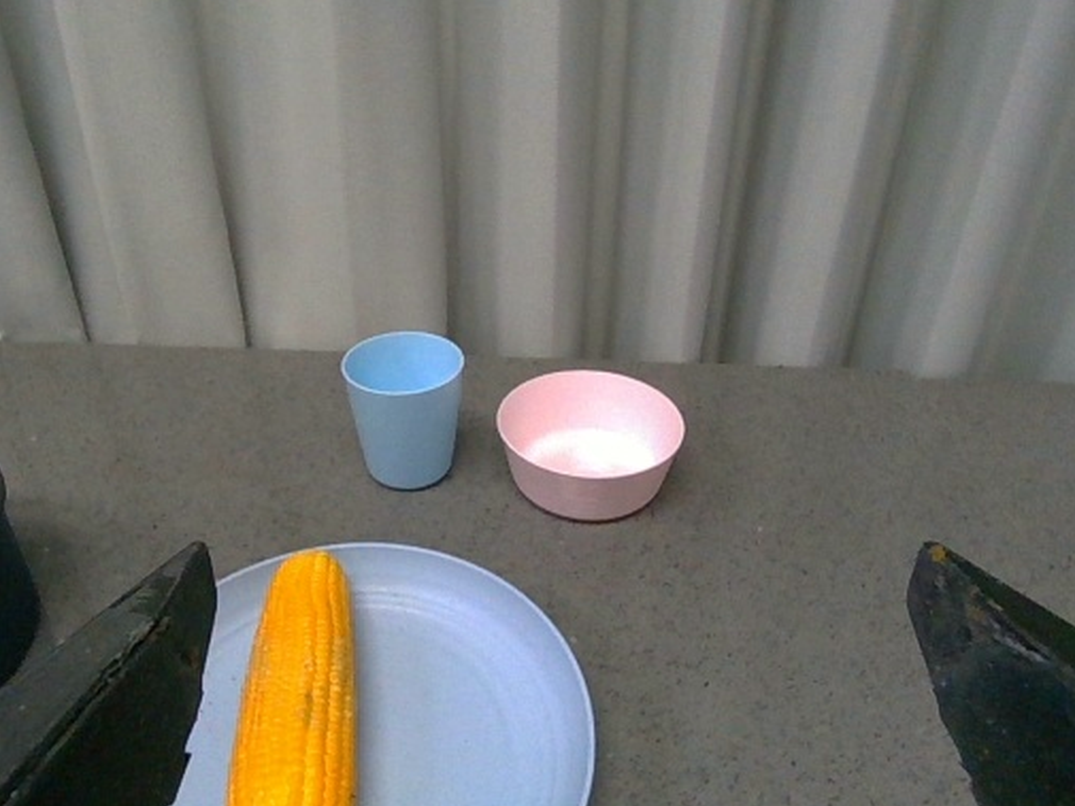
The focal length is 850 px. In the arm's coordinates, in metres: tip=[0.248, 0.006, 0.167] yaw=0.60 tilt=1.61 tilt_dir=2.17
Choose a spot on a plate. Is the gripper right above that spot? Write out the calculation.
Plate: pixel (471, 694)
Spot straight below the gripper: below the image
Gap right in the image ≈ -0.017 m
Gap up in the image ≈ 0.215 m
Image right, in the arm's axes = (cos(yaw), sin(yaw)) = (cos(0.60), sin(0.60)) = (0.825, 0.565)
Image up, in the arm's axes = (-sin(yaw), cos(yaw)) = (-0.565, 0.825)
Move = gap right × image right + gap up × image up = -0.017 × (0.825, 0.565) + 0.215 × (-0.565, 0.825) = (-0.135, 0.168) m
Goal = tip + move = (0.248, 0.006) + (-0.135, 0.168) = (0.113, 0.174) m
Distance to move = √((-0.135)² + 0.168²) = 0.216 m
Lined up (within 0.02 m)? 0.216 ≥ 0.02, so no
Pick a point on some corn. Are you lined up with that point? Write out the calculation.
Corn: pixel (292, 766)
Spot straight below the gripper: below the image
Gap right in the image ≈ -0.086 m
Gap up in the image ≈ 0.145 m
Image right, in the arm's axes = (cos(yaw), sin(yaw)) = (cos(0.60), sin(0.60)) = (0.825, 0.565)
Image up, in the arm's axes = (-sin(yaw), cos(yaw)) = (-0.565, 0.825)
Move = gap right × image right + gap up × image up = -0.086 × (0.825, 0.565) + 0.145 × (-0.565, 0.825) = (-0.153, 0.071) m
Goal = tip + move = (0.248, 0.006) + (-0.153, 0.071) = (0.095, 0.077) m
Distance to move = √((-0.153)² + 0.071²) = 0.169 m
Lined up (within 0.02 m)? 0.169 ≥ 0.02, so no
